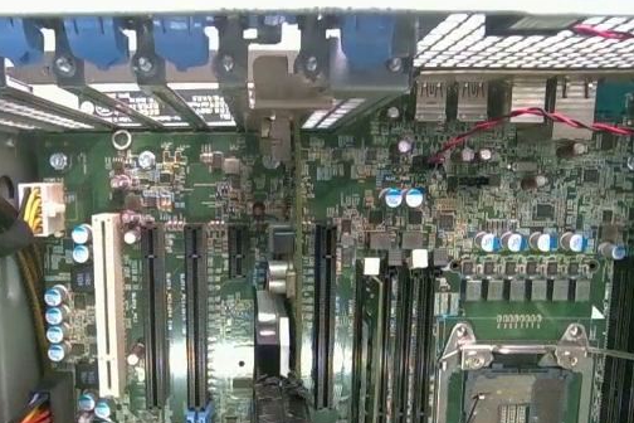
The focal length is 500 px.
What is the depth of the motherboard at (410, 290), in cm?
24.2
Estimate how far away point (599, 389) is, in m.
0.24
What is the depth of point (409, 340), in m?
0.24
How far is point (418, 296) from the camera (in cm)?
23.7
